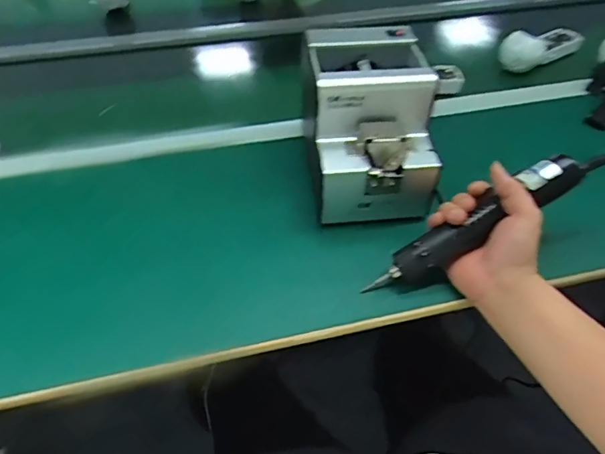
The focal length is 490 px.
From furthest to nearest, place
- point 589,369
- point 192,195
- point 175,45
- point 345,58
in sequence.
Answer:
point 175,45
point 192,195
point 345,58
point 589,369

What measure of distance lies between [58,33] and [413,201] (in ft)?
3.393

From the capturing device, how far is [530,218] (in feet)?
1.430

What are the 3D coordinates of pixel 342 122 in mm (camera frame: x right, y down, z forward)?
(42, -109, 506)

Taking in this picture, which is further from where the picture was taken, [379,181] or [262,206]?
[262,206]

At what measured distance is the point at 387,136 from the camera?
19.48 inches

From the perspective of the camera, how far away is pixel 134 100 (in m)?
1.061

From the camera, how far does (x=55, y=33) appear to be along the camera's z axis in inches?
45.54

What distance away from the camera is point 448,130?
2.400 ft

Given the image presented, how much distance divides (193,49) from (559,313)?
2.647ft

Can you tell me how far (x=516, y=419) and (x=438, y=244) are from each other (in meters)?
0.284

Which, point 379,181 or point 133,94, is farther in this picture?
point 133,94

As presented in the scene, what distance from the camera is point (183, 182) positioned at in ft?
2.055

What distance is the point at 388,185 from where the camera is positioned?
1.660 ft

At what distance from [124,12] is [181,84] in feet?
0.566

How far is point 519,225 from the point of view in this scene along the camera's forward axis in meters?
0.438

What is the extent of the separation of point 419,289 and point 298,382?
1.335ft

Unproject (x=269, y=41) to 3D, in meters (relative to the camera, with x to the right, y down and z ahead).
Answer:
(-0.061, -0.342, 0.894)

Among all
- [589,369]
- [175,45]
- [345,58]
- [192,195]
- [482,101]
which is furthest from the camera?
[175,45]

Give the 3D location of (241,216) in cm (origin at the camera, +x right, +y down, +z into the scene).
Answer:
(-8.1, -1.4, 64.4)

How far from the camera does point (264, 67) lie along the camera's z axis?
94.2 cm

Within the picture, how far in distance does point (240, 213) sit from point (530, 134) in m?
0.424

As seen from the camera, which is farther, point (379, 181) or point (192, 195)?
point (192, 195)
